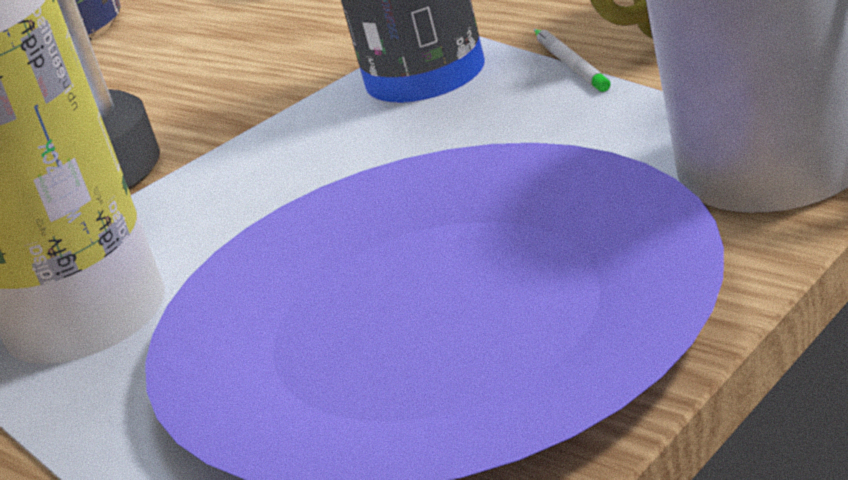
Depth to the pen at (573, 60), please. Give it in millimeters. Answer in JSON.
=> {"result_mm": 821}
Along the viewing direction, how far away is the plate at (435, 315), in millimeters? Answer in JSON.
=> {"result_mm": 660}
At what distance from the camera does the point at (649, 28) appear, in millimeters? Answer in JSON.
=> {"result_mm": 839}
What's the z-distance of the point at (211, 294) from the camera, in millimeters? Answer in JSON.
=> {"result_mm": 698}
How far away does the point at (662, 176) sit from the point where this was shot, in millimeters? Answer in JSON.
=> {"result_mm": 690}
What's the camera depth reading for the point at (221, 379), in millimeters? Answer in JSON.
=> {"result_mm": 645}
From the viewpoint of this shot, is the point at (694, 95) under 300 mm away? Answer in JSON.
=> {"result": false}
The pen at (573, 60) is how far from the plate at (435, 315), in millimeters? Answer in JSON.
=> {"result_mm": 214}
